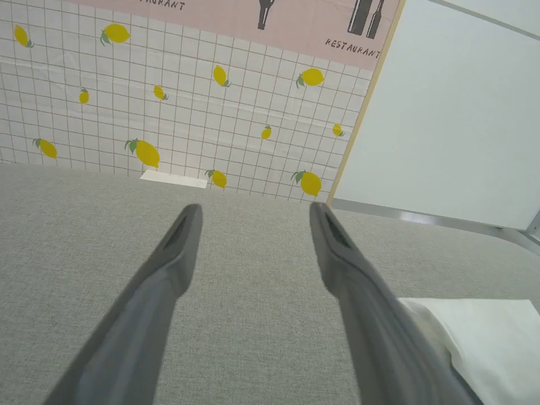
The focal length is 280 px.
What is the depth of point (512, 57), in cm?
99.0
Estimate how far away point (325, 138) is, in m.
0.957
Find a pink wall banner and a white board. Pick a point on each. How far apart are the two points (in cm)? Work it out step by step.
Pink wall banner: at (333, 30), depth: about 80.4 cm
White board: at (487, 107), depth: about 107.6 cm
Offset across the image: about 73.1 cm
Depth offset = 107.6 - 80.4 = 27.2 cm
Total distance = sqrt(offset across the image^2 + depth offset^2) = sqrt(73.1^2 + 27.2^2) = 78.0 cm
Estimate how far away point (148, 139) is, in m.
0.953
